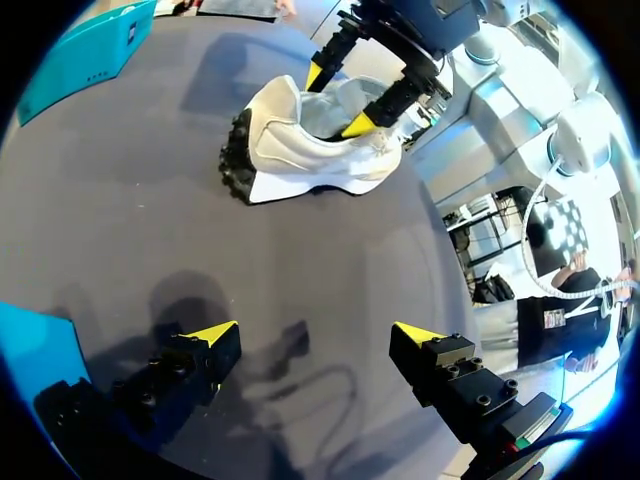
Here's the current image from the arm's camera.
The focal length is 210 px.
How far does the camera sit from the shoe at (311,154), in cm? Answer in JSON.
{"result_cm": 17.7}
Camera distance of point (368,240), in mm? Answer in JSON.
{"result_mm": 280}
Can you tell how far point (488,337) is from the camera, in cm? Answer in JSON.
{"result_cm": 77.9}
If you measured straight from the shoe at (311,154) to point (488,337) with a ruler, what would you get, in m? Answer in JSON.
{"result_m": 1.247}
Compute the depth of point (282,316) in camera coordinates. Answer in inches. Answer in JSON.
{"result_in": 7.4}
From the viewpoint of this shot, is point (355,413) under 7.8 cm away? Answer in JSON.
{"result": false}
